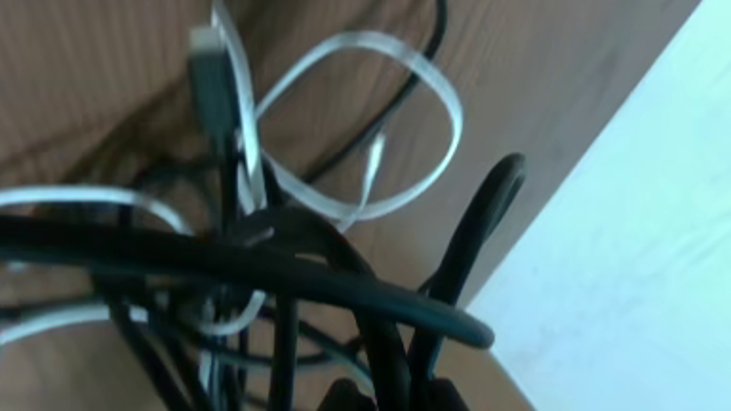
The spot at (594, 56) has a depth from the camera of 0.438 meters.
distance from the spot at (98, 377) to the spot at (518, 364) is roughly 0.788 meters
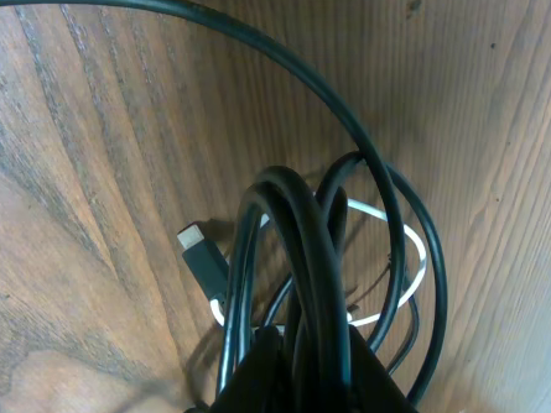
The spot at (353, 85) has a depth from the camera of 0.146 meters.
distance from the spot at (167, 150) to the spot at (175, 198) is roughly 0.018 meters
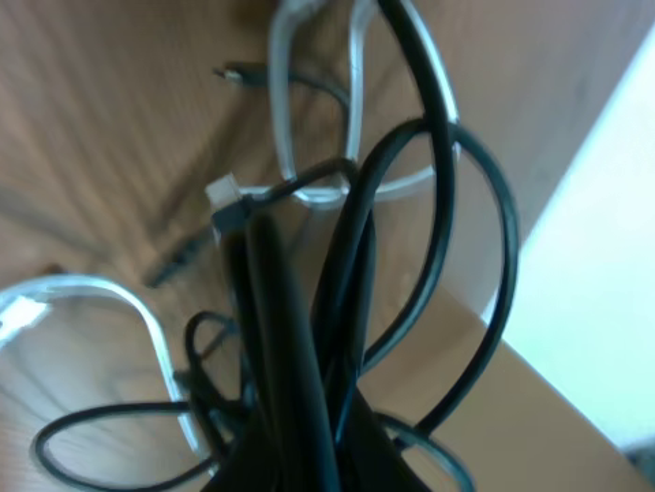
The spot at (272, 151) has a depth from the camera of 0.224 meters.
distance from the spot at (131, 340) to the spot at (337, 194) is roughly 0.155 meters
